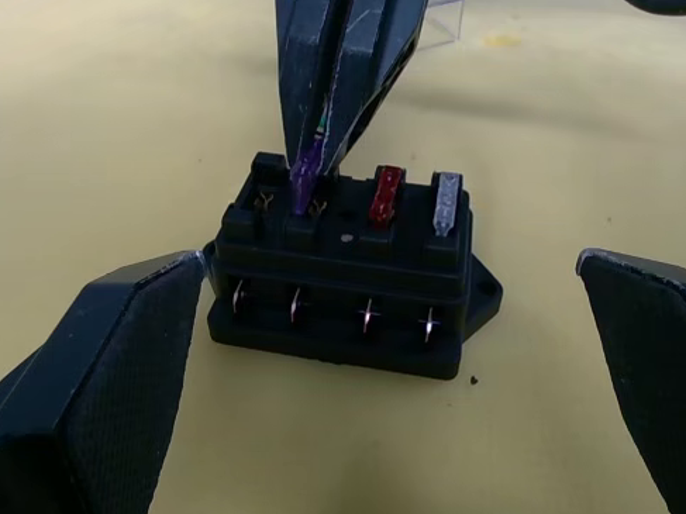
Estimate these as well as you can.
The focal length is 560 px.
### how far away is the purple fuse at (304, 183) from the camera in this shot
134 millimetres

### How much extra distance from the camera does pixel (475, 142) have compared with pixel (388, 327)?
72 millimetres

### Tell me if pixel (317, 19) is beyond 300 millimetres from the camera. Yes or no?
no

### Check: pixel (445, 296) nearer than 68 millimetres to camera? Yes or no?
no

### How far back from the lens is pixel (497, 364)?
143 millimetres

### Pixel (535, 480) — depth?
118 millimetres

